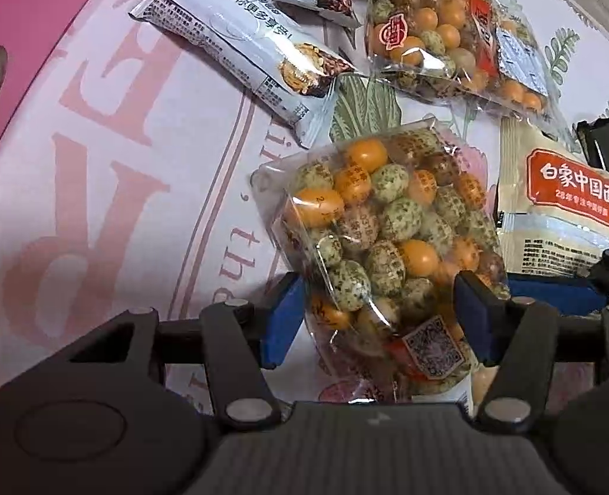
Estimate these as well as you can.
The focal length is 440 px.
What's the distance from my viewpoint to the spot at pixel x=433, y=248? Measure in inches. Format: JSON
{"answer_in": 6.3}

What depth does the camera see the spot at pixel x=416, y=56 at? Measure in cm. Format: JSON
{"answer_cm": 19.3}

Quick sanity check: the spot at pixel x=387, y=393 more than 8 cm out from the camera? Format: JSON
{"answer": true}

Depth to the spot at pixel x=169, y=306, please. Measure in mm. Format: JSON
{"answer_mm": 151}

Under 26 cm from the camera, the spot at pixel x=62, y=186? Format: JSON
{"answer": true}

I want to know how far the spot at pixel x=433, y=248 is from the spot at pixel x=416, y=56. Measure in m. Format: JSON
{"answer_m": 0.098}

